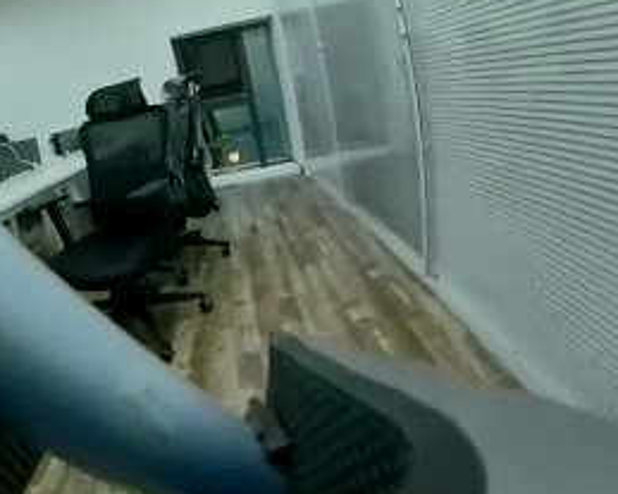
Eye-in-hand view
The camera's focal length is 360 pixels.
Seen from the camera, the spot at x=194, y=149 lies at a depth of 2048 millimetres.
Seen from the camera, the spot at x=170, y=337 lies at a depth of 1613 millimetres.
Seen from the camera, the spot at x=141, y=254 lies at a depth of 1311 millimetres.
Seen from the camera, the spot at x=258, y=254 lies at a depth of 2382 millimetres.
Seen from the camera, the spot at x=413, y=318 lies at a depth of 1667 millimetres.
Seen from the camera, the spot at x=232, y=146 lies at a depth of 4273 millimetres.
